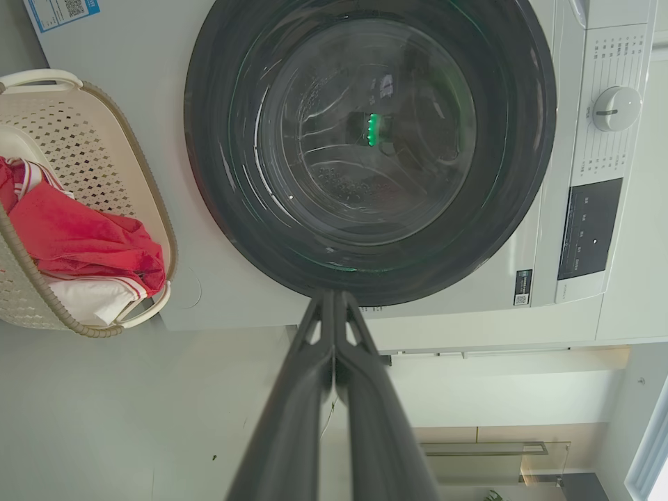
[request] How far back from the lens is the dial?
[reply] 0.364 m
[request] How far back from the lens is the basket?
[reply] 0.423 m
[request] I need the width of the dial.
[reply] 0.052 m
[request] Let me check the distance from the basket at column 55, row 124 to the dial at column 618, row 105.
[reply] 0.671 m
